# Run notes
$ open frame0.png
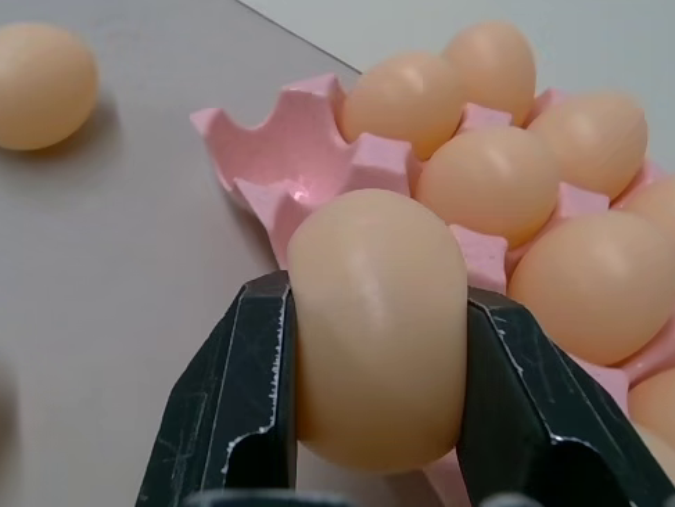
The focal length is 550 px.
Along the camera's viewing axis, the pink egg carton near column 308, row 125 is 0.199 metres out.
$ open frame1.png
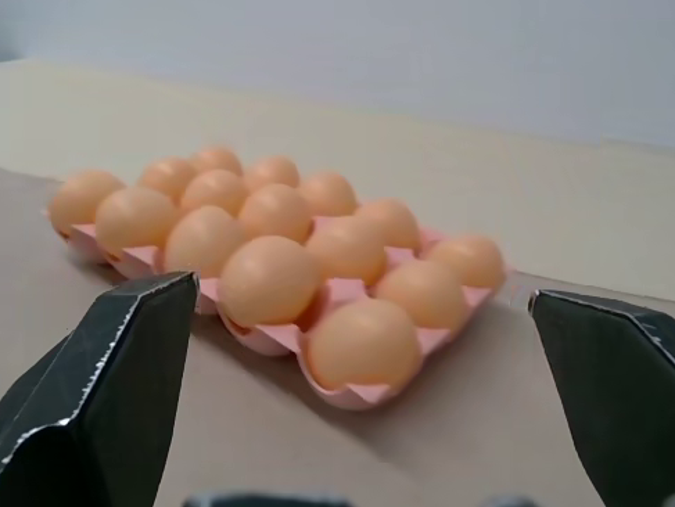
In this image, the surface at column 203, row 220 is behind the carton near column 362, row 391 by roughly 0.062 metres.
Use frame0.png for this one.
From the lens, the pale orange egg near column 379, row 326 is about 0.079 metres away.
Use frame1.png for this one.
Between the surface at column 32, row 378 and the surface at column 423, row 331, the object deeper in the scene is the surface at column 423, row 331.
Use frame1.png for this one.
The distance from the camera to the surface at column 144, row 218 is 0.270 metres.
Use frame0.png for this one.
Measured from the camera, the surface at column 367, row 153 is 0.177 metres away.
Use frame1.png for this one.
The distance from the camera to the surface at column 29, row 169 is 0.440 metres.
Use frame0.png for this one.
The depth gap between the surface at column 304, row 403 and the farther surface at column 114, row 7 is 0.184 metres.
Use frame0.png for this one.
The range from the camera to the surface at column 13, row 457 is 0.132 metres.
